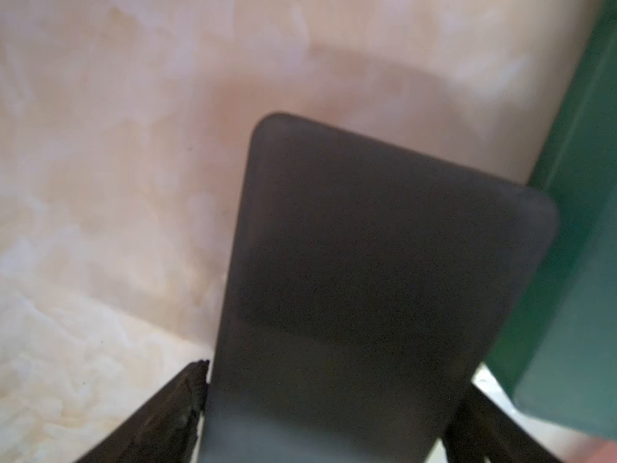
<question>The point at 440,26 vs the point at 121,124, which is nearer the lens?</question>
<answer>the point at 440,26</answer>
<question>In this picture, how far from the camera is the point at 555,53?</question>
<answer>6.4 centimeters</answer>
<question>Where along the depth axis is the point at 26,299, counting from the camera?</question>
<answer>11.6 centimeters</answer>
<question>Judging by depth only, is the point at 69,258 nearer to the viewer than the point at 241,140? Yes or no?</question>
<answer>no</answer>
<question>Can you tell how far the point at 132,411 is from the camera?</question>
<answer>12.5 centimeters</answer>
